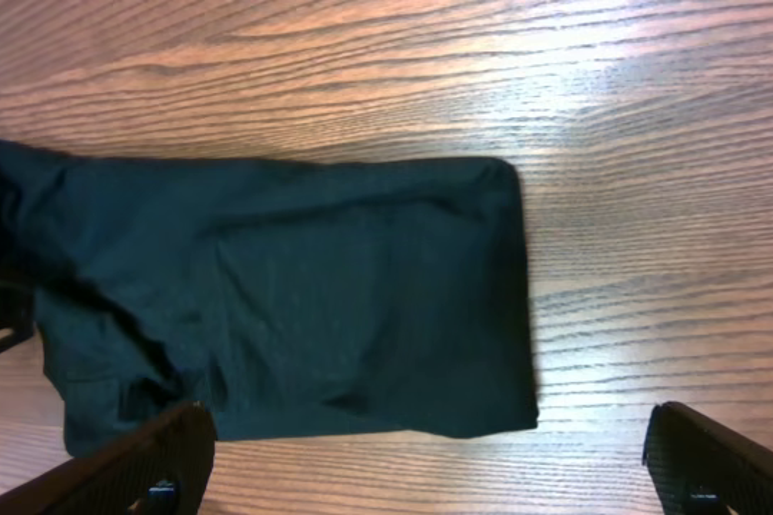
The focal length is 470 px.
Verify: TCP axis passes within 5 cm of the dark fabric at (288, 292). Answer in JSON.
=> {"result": false}
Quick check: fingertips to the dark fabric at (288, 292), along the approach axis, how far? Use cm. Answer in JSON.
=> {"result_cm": 19.8}
